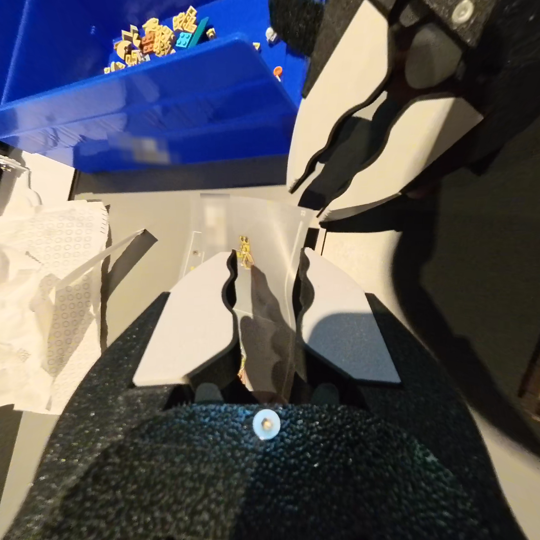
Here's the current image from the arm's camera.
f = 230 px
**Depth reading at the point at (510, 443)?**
Roughly 12.9 cm from the viewpoint.

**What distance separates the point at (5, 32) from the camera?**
Estimated at 21.7 cm.

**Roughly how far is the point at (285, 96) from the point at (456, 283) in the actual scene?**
It comes to 15.7 cm.

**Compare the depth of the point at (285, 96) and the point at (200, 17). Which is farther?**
The farther one is the point at (200, 17).

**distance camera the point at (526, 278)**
The point at (526, 278) sits about 13.5 cm away.

